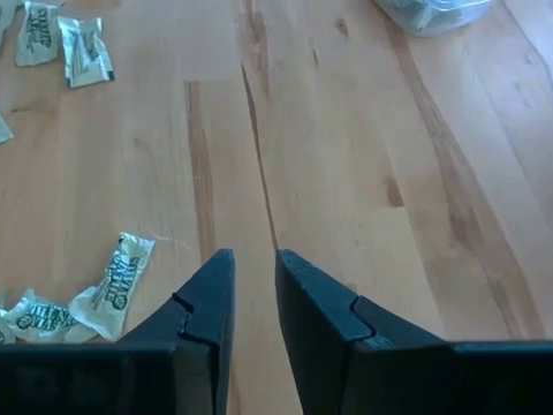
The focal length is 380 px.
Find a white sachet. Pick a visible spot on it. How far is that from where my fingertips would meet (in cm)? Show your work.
Where the fingertips would meet: pixel (262, 270), depth: about 10.9 cm
White sachet: pixel (99, 306), depth: about 19.9 cm
Ahead = object depth - fingertip depth = 19.9 - 10.9 = 9.0 cm
Right of the fingertips: about -7.8 cm
Down from the fingertips: about 3.5 cm
Distance = sqrt(ahead^2 + right^2 + down^2) = sqrt(9.0^2 + (-7.8)^2 + 3.5^2) = 12.4 cm
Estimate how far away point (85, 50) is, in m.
0.272
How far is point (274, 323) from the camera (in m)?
0.207
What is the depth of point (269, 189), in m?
0.238
